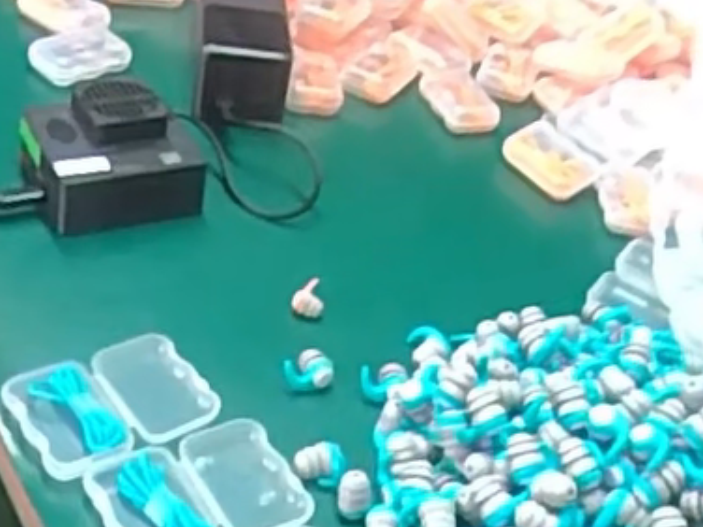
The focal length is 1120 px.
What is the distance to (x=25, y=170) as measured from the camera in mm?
573

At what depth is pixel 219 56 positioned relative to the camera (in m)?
0.620

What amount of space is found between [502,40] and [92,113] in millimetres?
318

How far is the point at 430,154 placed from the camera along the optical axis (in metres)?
0.680

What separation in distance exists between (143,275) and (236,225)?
0.066 metres

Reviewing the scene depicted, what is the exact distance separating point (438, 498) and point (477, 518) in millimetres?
16

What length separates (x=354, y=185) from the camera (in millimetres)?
631

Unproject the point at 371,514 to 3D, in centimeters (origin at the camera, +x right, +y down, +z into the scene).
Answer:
(0.7, 9.7, 43.2)

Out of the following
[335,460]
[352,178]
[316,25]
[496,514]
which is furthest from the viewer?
[316,25]

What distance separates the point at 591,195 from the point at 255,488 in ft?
1.010

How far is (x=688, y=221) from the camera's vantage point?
2.045 feet

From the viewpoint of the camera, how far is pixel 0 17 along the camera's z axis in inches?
27.99

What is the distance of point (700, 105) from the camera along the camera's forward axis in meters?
0.716

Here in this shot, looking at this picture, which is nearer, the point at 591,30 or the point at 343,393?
the point at 343,393

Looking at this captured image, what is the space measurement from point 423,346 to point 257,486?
116 mm

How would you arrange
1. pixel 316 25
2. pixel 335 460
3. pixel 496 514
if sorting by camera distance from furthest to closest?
pixel 316 25, pixel 335 460, pixel 496 514

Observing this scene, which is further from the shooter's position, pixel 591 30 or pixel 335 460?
pixel 591 30

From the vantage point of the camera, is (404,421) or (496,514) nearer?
(496,514)

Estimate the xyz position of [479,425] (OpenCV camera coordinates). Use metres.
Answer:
(0.050, 0.064, 0.443)

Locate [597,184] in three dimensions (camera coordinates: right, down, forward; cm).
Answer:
(14.3, -4.6, 65.5)

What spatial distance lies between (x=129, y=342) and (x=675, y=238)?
0.996 ft

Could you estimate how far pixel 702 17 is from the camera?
0.777 meters

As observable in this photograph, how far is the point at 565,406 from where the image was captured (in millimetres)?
438
